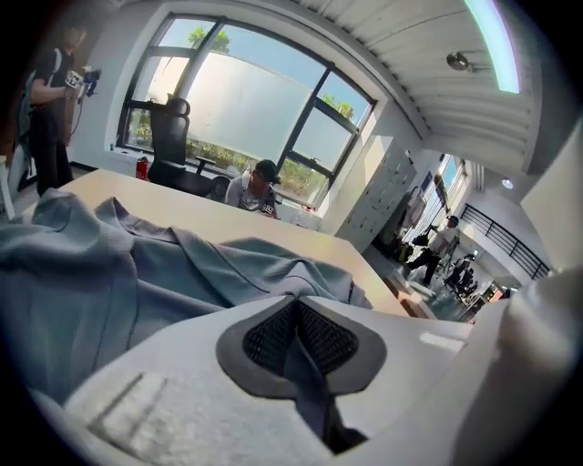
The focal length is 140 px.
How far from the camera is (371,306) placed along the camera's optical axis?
26.3 centimetres

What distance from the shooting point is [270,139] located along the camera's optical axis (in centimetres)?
166.2

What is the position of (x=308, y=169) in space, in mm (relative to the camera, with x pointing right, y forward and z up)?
(230, 2025, 942)

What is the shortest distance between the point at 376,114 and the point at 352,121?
0.382 metres

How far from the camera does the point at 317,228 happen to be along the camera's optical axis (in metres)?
2.193

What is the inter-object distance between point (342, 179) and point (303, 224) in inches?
35.16

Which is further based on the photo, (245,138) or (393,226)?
(393,226)

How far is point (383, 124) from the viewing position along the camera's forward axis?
4.935 ft

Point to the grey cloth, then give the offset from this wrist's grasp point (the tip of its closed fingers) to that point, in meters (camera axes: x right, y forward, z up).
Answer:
[200,266], offset (-0.121, 0.037, 0.009)

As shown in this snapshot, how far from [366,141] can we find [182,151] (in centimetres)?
225.3

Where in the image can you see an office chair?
[168,136]

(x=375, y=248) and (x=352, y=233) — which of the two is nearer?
(x=352, y=233)

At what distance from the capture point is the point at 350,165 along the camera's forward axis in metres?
1.849

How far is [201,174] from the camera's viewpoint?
1.435 m

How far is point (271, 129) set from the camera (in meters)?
1.590

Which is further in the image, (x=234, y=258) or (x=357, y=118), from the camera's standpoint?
(x=357, y=118)

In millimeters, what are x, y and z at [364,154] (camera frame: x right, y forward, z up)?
(971, 1615, 1040)

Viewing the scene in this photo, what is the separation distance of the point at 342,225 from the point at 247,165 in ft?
5.132

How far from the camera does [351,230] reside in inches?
72.63
